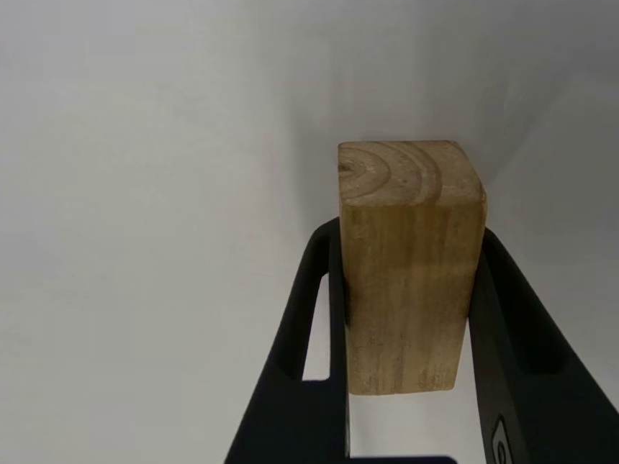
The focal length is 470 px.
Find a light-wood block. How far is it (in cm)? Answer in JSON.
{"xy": [408, 270], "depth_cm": 9.8}
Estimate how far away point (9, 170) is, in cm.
14.1
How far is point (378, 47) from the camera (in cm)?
10.9
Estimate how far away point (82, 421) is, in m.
0.213
